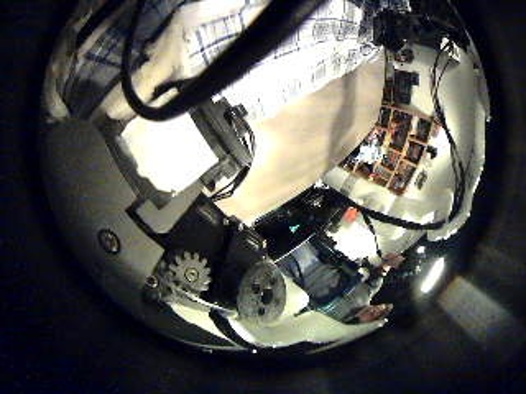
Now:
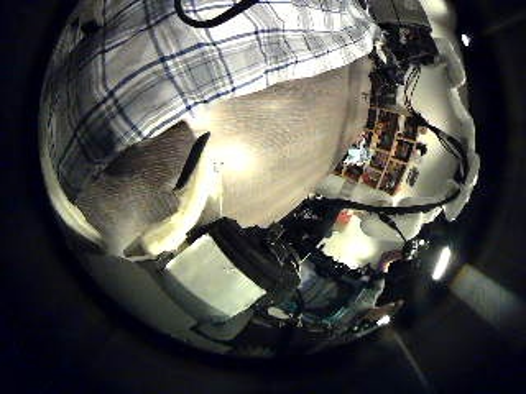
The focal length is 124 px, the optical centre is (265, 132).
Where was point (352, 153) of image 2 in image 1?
[364, 150]
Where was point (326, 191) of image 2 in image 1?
[332, 183]
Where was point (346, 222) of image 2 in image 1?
[353, 218]
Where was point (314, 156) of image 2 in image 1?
[320, 152]
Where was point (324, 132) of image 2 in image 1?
[328, 134]
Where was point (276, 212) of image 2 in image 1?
[289, 191]
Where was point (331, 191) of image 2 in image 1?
[335, 182]
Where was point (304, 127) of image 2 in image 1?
[312, 131]
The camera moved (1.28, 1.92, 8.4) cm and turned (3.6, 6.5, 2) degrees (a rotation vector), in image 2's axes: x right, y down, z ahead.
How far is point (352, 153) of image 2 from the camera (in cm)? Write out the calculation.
Match in image 1: (364, 150)
Lens distortion: too large to triangulate
Estimated depth ≈ 136.0 cm
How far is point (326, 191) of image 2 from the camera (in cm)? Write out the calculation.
Match in image 1: (332, 183)
Lens distortion: too large to triangulate
Estimated depth ≈ 39.7 cm
